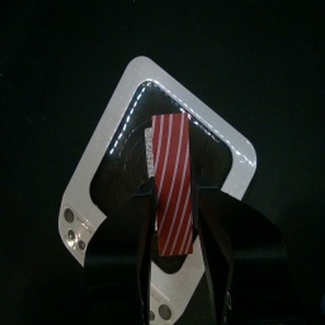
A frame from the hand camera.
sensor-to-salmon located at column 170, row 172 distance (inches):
5.2
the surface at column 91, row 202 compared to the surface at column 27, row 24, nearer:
surface at column 91, row 202
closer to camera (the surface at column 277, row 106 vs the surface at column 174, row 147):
surface at column 174, row 147
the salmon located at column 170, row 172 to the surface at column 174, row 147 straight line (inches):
0.5
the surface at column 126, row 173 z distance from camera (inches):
8.2
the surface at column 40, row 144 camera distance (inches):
9.7
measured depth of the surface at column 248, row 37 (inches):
8.7
